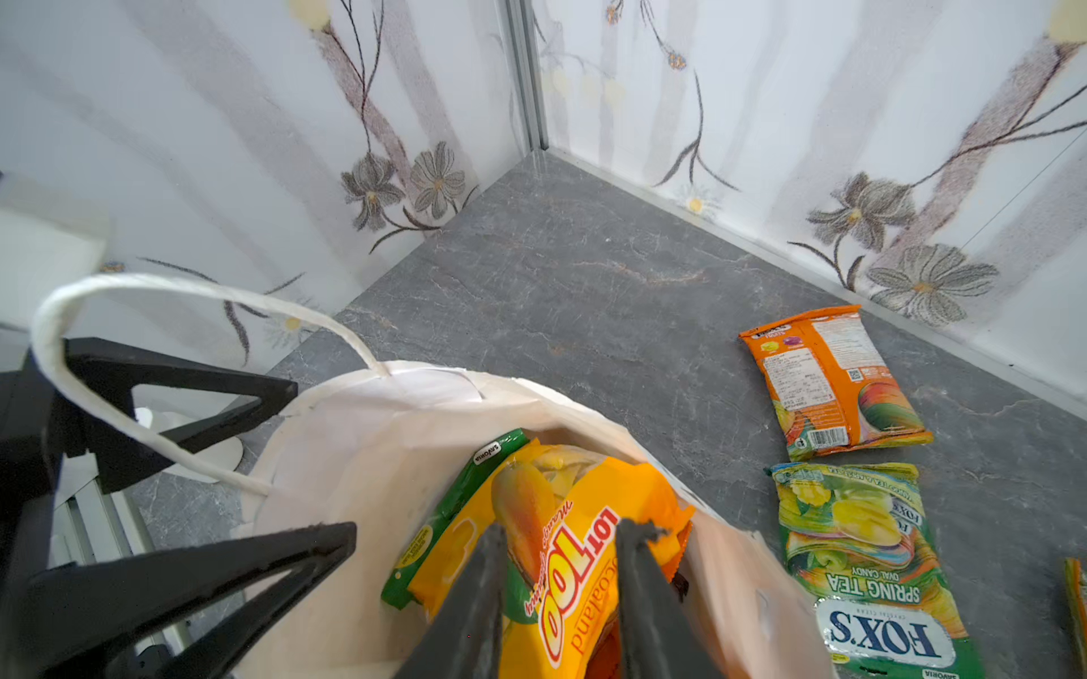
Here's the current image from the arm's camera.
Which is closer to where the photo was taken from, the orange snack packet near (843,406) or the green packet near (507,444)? The green packet
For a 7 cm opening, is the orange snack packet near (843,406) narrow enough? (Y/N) N
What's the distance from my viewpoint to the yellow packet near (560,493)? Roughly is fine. 22 cm
